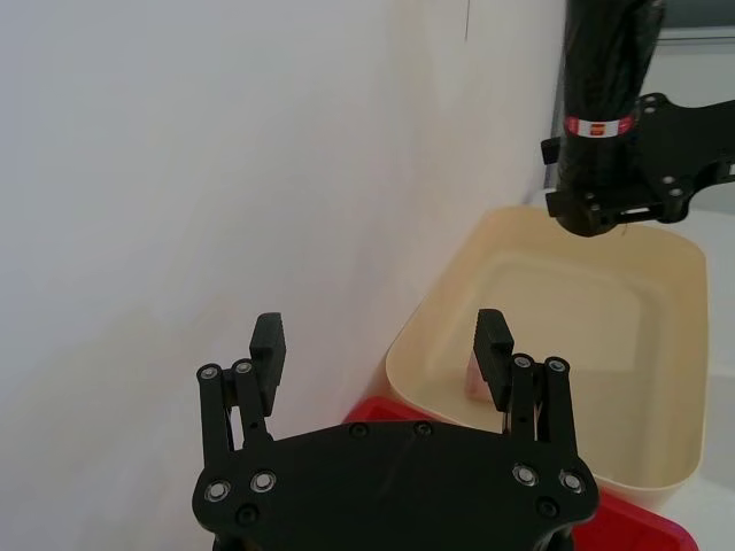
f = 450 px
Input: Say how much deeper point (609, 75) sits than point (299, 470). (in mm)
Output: Around 115 mm, I think.
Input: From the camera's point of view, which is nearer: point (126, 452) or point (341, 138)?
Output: That's point (126, 452).
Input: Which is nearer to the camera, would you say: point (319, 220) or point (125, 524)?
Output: Point (125, 524), I think.
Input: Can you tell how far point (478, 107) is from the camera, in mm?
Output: 489 mm or so.
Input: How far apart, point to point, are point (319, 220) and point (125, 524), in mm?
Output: They're about 187 mm apart.
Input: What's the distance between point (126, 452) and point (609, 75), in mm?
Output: Best guess: 283 mm.
